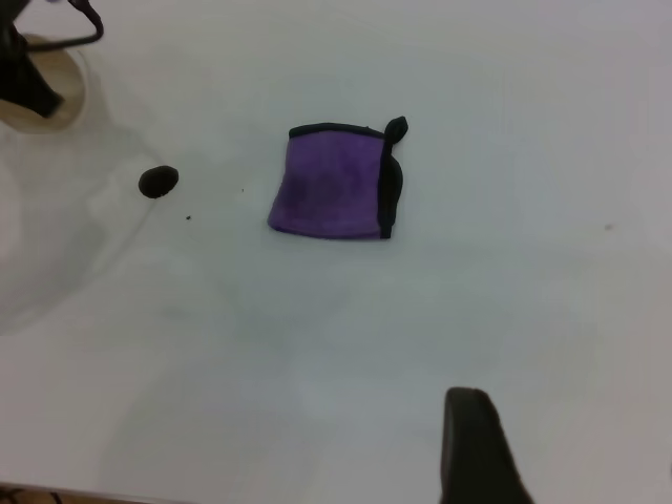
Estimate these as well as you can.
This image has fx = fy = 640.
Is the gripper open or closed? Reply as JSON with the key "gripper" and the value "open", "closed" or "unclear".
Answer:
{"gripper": "unclear"}
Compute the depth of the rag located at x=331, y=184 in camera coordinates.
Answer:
Roughly 0.588 metres from the viewpoint.
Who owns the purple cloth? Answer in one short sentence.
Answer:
I can't tell from the photo who owns it.
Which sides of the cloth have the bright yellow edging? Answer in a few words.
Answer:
None; its edging is black.
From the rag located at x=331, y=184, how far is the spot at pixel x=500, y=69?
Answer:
My estimate is 0.209 metres.
